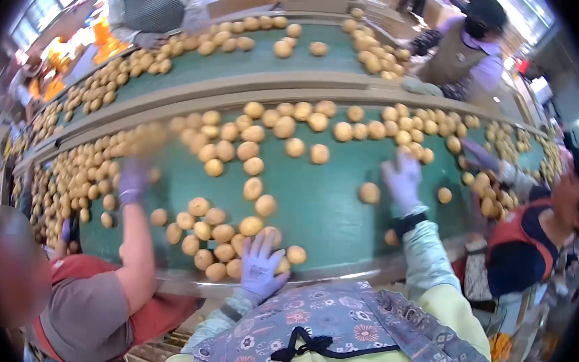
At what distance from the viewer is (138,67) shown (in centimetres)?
68.0

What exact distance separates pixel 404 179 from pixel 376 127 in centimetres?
21.2

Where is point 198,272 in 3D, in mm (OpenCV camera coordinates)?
(-284, 285, 558)

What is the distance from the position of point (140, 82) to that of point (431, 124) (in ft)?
4.097

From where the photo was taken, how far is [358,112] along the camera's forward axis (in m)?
0.616

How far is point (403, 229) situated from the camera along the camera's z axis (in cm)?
45.2

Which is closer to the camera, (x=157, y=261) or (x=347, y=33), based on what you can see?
(x=157, y=261)

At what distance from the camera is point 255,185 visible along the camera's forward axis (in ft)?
1.790

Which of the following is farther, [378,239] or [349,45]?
[349,45]

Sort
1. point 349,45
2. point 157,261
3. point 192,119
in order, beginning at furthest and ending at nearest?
point 349,45, point 192,119, point 157,261

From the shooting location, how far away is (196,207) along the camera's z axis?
1.734 feet

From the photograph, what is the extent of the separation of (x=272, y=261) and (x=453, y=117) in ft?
3.009

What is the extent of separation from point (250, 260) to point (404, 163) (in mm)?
464

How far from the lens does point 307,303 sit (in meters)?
0.263

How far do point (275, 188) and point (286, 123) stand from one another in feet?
0.635

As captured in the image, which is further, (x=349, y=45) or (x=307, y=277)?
(x=349, y=45)

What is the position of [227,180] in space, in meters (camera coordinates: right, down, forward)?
(-0.186, -0.002, 0.605)

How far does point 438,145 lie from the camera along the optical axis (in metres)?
0.634

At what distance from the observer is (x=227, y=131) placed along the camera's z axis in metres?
0.588

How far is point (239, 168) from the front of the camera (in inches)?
23.92

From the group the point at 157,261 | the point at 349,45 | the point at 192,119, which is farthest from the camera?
the point at 349,45

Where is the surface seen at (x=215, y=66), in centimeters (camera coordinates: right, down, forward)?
(-29.4, -46.3, 70.6)

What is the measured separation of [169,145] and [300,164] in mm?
427
